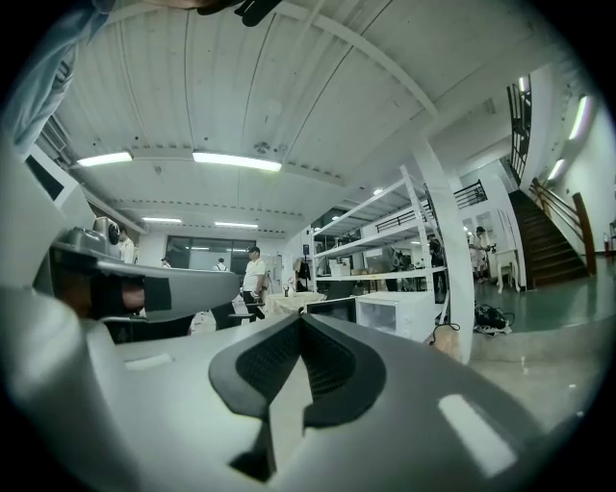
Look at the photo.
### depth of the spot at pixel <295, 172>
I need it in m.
2.24

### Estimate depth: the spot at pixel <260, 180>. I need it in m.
2.59

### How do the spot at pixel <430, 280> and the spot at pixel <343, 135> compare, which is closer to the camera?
spot at pixel <430, 280>

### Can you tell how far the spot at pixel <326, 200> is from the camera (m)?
3.26

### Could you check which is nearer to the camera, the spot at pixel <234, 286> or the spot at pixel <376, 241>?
spot at pixel <234, 286>

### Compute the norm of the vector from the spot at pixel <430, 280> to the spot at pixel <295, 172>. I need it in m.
2.28

